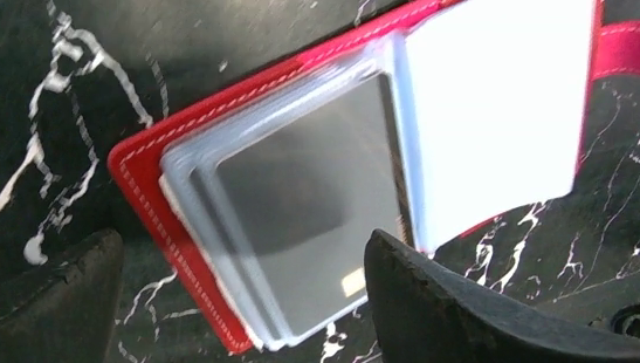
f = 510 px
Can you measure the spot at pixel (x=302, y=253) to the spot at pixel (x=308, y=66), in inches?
about 2 inches
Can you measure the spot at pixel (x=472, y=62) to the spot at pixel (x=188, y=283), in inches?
about 4 inches
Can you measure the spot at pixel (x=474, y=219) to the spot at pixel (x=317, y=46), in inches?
about 4 inches
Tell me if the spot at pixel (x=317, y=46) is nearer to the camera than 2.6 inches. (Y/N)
N
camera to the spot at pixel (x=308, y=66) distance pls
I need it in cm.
about 14 centimeters
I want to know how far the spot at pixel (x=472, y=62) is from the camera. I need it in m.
about 0.16 meters
